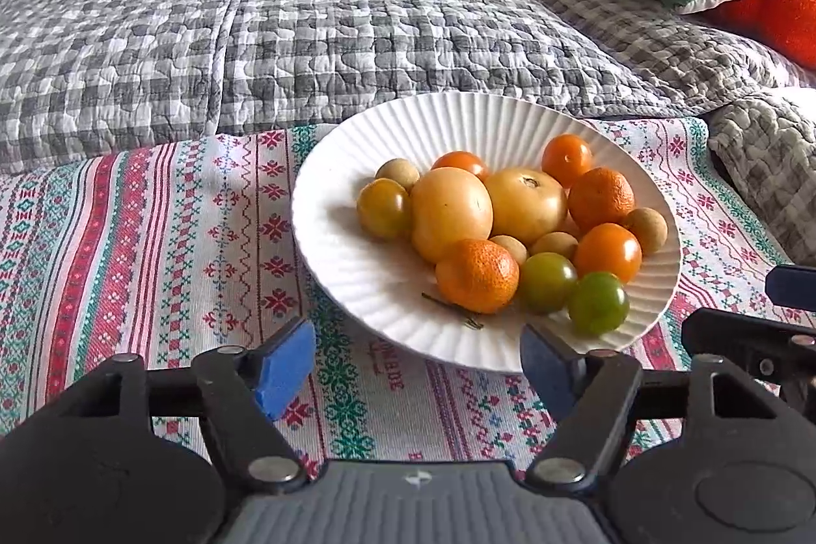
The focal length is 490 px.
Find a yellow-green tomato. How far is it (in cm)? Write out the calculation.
Position in the image: (384, 209)
Edges: (384, 178), (384, 241)
Size in pixels = 241 − 178 = 63 px
True size ≈ 3.2 cm
Distance = focal length × true size / size in pixels = 490 × 3.2 / 63 = 24.9 cm
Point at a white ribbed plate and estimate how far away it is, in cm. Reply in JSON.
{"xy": [498, 110], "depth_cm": 32.6}
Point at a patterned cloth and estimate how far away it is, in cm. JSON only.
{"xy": [107, 260], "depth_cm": 24.7}
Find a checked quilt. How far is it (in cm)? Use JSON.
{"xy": [237, 32], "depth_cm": 34.9}
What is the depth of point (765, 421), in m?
0.06
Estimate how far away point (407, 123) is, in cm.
31.2
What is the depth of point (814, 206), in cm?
28.6
